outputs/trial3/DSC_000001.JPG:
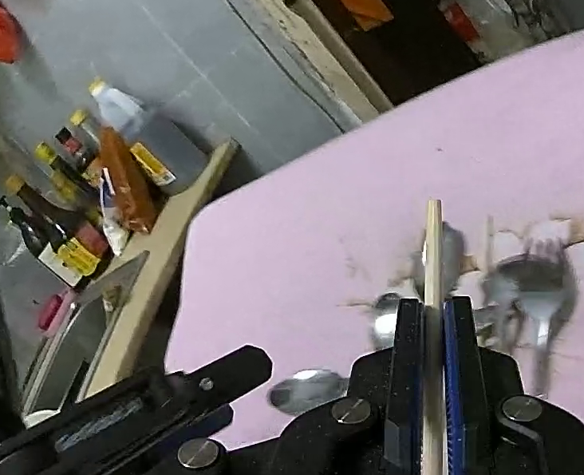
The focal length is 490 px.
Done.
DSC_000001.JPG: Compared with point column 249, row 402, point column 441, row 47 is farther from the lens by 103.6 cm.
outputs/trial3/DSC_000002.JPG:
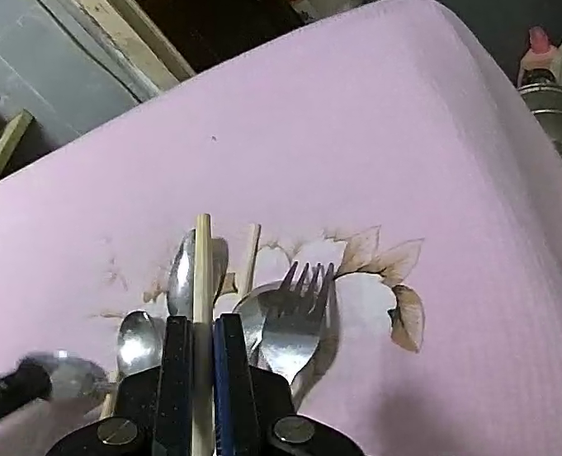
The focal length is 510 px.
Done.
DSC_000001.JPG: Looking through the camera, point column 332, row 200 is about 44.5 cm away.
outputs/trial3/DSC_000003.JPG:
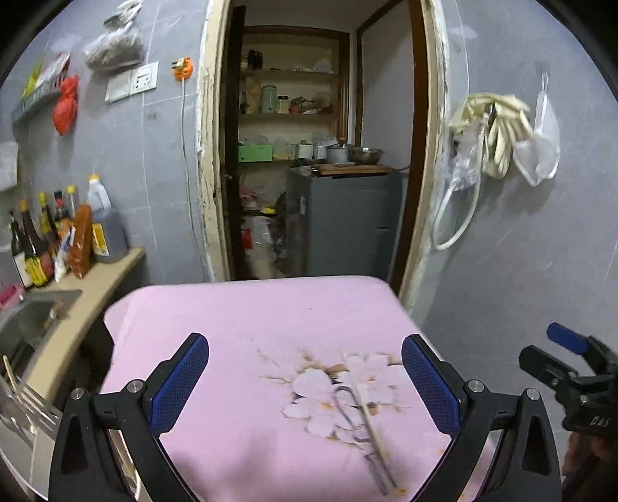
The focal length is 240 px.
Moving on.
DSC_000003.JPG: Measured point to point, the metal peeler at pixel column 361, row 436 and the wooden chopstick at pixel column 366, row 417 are 2.6 cm apart.
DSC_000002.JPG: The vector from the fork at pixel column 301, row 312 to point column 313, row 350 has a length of 2.3 cm.
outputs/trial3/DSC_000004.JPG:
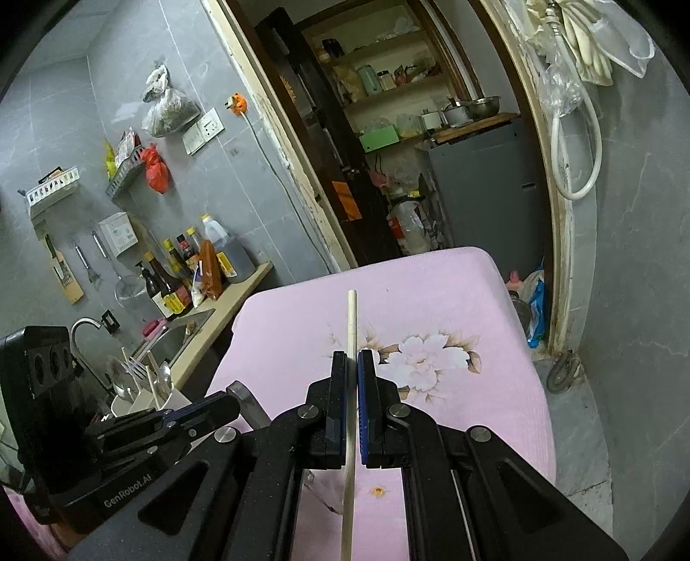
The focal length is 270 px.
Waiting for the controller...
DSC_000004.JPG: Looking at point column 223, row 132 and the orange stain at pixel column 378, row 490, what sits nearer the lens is the orange stain at pixel column 378, row 490.
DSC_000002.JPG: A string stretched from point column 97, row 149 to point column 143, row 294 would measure 16.9 cm.
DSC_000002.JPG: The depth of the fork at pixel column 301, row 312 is 23.1 cm.
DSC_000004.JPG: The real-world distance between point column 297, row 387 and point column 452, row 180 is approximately 93.4 cm.
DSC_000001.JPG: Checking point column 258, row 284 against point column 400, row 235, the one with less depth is point column 400, row 235.
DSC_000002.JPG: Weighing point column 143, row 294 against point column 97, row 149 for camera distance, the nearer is point column 143, row 294.
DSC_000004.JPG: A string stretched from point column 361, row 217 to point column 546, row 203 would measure 105.8 cm.
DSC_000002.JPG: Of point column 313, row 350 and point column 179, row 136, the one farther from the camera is point column 179, row 136.
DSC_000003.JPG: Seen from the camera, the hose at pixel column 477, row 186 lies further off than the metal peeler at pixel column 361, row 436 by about 34.0 cm.
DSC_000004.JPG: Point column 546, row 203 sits 62.4 cm from the camera.
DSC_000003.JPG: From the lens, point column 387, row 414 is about 23.0 cm away.
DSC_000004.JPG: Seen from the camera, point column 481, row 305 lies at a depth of 31.7 cm.
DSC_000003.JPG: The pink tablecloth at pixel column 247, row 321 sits 36.0 cm from the camera.
